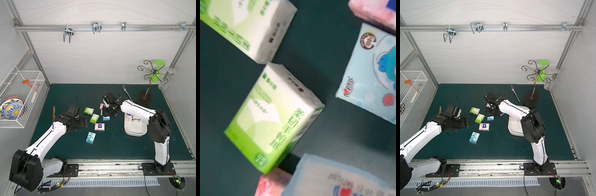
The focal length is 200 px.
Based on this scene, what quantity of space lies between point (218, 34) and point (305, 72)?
0.321 feet

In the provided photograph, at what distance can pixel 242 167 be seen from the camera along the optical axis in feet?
0.725

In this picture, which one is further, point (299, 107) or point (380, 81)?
point (299, 107)

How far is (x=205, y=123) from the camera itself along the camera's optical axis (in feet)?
0.775

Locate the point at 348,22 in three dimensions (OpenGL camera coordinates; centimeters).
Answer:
(4.4, 5.9, -17.0)

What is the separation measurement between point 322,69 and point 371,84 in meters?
0.056

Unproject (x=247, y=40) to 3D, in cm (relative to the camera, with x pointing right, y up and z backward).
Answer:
(-3.7, 4.2, -17.4)

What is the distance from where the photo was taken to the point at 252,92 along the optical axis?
18.0 centimetres

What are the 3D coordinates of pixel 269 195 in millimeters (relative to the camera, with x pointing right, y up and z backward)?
(-23, -76, -175)

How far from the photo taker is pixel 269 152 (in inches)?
6.91

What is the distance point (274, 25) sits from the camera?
6.78 inches

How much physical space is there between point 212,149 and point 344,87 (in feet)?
0.535

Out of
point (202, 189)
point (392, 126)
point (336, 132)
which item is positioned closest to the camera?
point (392, 126)

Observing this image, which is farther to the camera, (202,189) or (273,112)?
(202,189)

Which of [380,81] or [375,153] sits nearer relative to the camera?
[380,81]

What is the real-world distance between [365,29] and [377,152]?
95 millimetres

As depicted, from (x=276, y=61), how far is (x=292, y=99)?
0.049 m

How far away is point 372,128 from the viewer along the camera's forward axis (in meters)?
0.165

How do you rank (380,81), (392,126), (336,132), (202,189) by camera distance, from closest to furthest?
(380,81) < (392,126) < (336,132) < (202,189)

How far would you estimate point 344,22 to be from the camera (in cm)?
17.1

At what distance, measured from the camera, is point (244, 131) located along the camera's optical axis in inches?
7.24

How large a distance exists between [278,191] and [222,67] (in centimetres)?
12.7

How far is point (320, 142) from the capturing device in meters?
0.185
